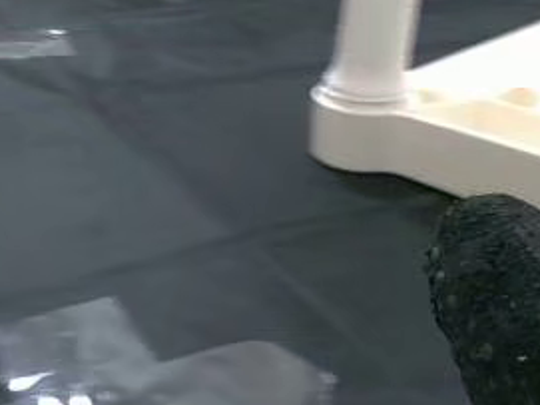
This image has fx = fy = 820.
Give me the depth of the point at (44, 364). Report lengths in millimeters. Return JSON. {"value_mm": 292}
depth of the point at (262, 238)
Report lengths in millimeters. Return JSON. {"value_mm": 386}
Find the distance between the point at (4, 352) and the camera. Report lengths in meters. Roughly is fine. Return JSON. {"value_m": 0.30}
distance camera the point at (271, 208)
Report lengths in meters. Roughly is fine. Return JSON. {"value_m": 0.41}
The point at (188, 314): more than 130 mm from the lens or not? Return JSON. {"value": true}
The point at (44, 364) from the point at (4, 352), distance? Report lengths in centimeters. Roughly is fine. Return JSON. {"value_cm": 2}
